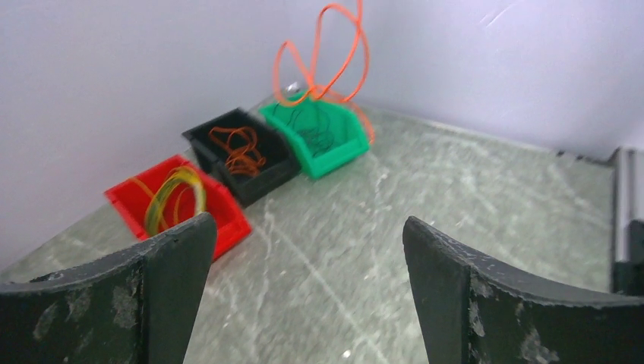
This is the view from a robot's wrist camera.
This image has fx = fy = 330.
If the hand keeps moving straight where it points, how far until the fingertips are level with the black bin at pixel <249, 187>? about 9.3 inches
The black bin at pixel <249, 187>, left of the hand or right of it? left
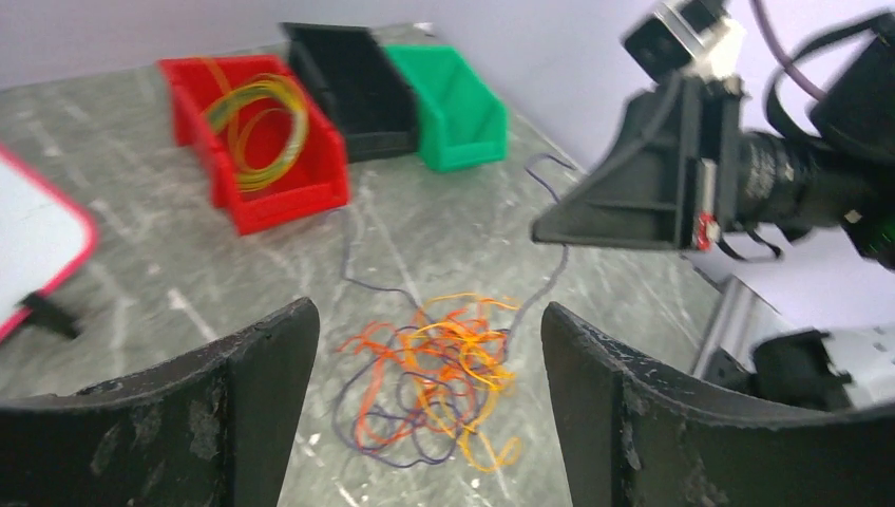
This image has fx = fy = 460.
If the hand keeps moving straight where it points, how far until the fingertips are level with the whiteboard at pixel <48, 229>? about 5.1 inches
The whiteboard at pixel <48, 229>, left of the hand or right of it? left
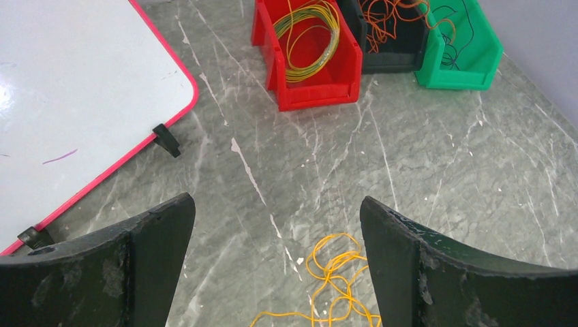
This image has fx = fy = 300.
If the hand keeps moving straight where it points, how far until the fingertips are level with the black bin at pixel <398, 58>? about 13.7 inches
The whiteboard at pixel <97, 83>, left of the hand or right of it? left
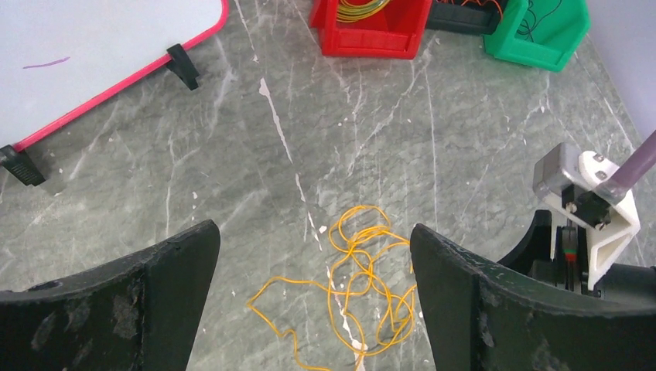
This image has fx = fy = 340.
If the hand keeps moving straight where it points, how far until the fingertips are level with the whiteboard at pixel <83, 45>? about 6.5 inches
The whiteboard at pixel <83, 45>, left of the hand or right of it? left
